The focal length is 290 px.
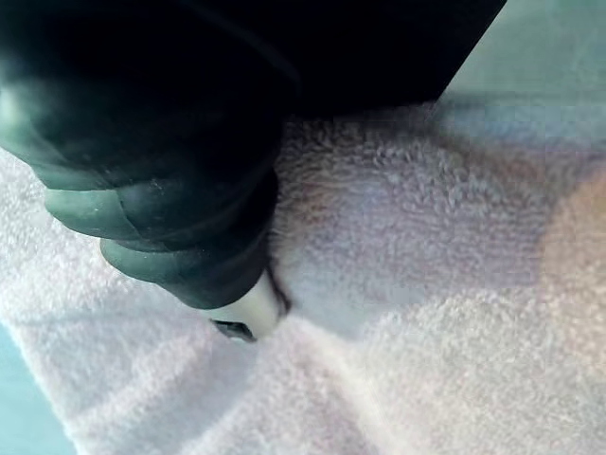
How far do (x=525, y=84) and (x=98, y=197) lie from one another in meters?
0.144

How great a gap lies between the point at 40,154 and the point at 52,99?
0.041 ft

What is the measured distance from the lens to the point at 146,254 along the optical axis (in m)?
0.062

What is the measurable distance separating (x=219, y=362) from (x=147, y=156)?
86 millimetres

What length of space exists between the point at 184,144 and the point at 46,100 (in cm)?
2.1

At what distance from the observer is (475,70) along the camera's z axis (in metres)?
0.102

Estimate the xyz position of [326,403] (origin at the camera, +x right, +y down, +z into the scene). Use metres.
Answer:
(0.011, 0.060, 0.105)

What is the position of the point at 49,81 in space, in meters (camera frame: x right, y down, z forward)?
(-0.035, -0.022, 0.040)

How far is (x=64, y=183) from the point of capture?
2.27 inches

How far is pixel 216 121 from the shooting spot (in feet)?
0.191

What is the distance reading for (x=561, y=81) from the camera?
10.8 centimetres

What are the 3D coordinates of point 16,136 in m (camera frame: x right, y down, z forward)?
(-0.044, -0.016, 0.045)

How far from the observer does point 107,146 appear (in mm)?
48

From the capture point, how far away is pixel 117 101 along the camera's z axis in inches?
1.79

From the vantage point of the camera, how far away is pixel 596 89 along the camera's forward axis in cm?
10.5

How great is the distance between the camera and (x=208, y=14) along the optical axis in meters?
0.047
